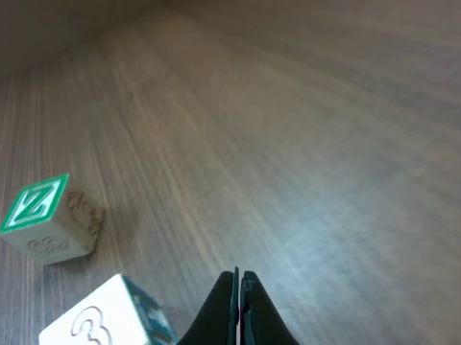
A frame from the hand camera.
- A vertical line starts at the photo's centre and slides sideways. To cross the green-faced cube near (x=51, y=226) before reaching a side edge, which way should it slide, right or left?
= left
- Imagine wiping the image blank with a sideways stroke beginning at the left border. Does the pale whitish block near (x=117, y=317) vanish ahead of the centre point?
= yes
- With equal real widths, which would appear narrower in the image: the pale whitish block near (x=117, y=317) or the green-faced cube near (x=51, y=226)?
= the green-faced cube
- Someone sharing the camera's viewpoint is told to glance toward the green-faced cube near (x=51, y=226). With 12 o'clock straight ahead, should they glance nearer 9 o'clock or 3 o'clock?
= 9 o'clock
